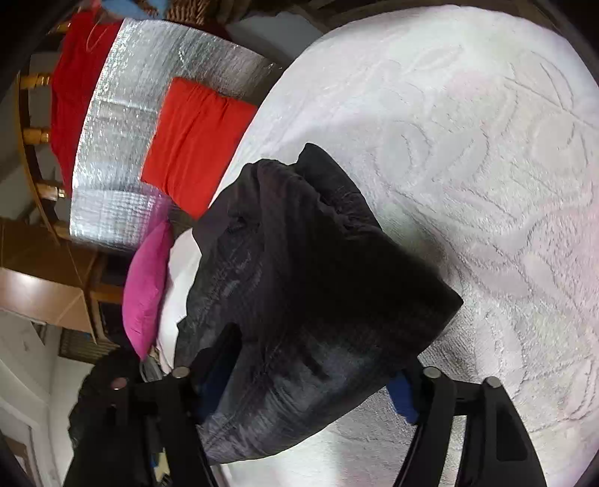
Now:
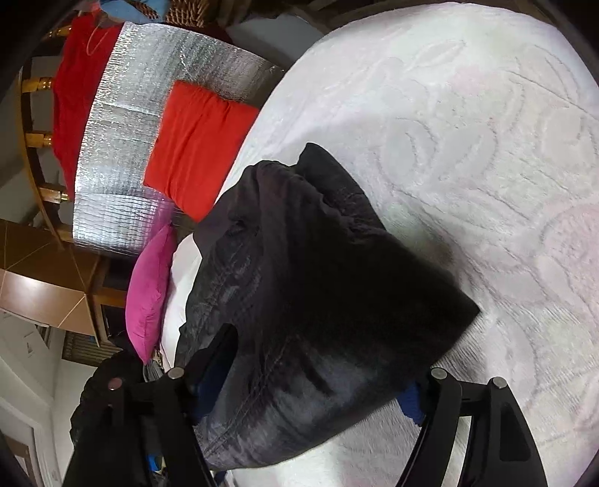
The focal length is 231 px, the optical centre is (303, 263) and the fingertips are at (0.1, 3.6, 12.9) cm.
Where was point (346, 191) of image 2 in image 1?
[343, 190]
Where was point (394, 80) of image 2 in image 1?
[393, 82]
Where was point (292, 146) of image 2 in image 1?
[291, 145]
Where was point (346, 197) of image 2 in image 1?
[343, 196]
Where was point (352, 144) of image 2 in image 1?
[350, 145]
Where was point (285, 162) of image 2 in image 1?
[284, 161]
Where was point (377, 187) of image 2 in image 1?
[373, 188]
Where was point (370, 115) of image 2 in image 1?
[368, 116]
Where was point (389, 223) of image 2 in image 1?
[385, 221]
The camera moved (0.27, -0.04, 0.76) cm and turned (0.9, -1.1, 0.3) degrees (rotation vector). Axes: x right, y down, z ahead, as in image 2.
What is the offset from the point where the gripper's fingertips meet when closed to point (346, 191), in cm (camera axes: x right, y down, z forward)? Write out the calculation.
Same point in image 1: (343, 190)
Lens distortion: small
Without the rotation = (343, 190) rotated by (-0.9, 1.1, -0.3) degrees = (347, 194)
Parallax in y = 194 - 191 = 3 px, too small to triangulate
Estimated depth ~ 15.2 cm
Right of the camera ~ 2.9 cm
Down from the camera ~ -4.9 cm
Offset = (right, down, depth) - fingertips = (2.9, -4.9, 15.2) - (0.1, 3.6, 12.9) = (2.8, -8.5, 2.3) cm
Between the fingers? no
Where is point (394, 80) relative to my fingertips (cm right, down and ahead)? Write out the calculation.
Same point in image 1: (393, 82)
Lens distortion: too large to triangulate
Estimated depth ~ 14.4 cm
Right of the camera ~ 8.1 cm
Down from the camera ~ -16.2 cm
Offset = (right, down, depth) - fingertips = (8.1, -16.2, 14.4) - (0.1, 3.6, 12.9) = (8.0, -19.8, 1.5) cm
Between the fingers? no
